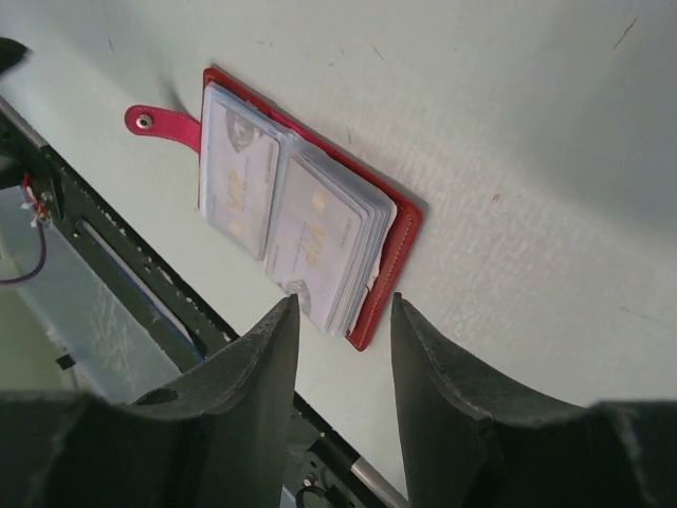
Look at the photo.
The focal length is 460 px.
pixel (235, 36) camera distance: 0.24 m
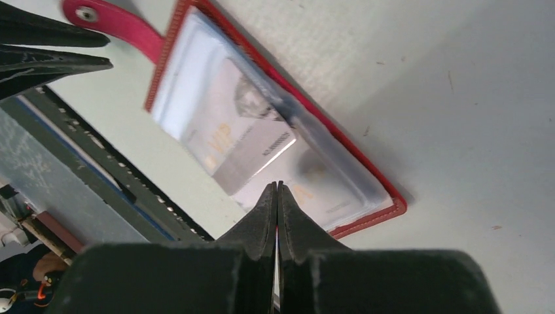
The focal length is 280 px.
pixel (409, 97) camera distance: 0.12 m
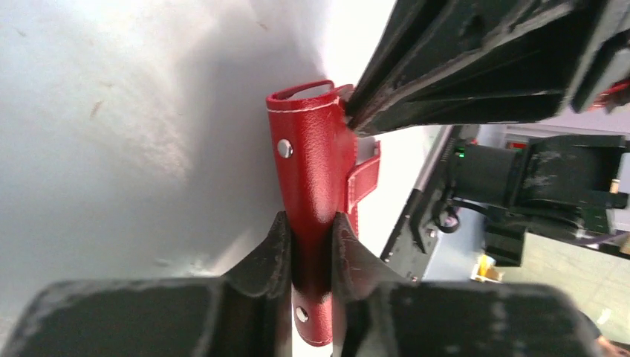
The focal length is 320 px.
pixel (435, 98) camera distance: 0.12 m
